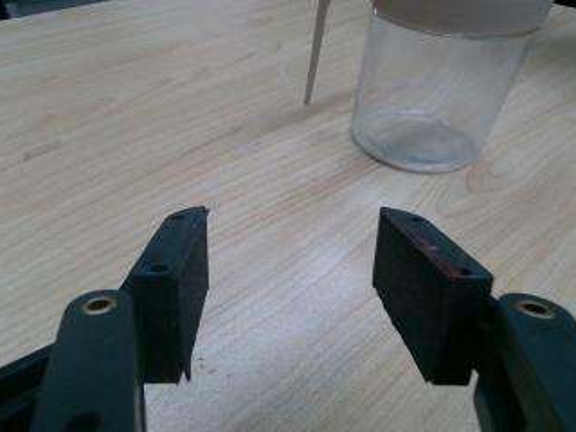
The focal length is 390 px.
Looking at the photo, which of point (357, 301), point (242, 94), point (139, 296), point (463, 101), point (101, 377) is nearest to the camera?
point (101, 377)

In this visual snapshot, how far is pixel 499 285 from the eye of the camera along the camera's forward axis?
17.3cm

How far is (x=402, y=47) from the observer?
0.191 m

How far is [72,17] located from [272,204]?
0.363 metres

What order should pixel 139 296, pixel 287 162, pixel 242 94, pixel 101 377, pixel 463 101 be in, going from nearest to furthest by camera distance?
pixel 101 377
pixel 139 296
pixel 463 101
pixel 287 162
pixel 242 94

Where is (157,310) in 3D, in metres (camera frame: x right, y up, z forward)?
(-0.024, -0.018, 0.071)

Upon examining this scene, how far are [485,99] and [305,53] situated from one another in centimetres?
19.2

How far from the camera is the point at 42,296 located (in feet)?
0.501

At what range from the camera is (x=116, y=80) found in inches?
11.73

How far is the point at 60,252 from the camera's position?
0.557 ft

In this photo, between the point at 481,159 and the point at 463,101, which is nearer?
the point at 463,101

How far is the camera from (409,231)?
9.1 centimetres

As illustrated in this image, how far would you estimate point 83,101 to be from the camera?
0.270 meters

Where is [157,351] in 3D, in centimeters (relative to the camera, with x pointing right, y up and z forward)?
(-2.5, -2.6, 7.3)

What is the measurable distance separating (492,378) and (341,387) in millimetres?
76

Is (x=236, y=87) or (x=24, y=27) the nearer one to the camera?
(x=236, y=87)

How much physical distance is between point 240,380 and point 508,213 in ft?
0.521

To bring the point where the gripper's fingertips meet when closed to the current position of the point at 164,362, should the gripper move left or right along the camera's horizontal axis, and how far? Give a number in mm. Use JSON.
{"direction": "left", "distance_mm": 24}

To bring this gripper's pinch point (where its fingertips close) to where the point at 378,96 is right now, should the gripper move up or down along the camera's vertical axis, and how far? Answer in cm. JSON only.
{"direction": "up", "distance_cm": 7.2}

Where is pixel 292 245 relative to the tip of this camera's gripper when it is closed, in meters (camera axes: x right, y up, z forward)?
(0.002, -0.006, 0.068)

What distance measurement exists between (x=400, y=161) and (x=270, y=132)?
0.082m

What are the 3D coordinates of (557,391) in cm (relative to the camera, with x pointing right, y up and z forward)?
(3.4, -2.2, 5.2)

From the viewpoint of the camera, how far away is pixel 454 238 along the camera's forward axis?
0.629ft

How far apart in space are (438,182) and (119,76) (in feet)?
0.817

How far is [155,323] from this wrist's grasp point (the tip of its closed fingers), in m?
0.051

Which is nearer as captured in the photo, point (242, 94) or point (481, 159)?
point (481, 159)

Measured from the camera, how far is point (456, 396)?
0.450 feet
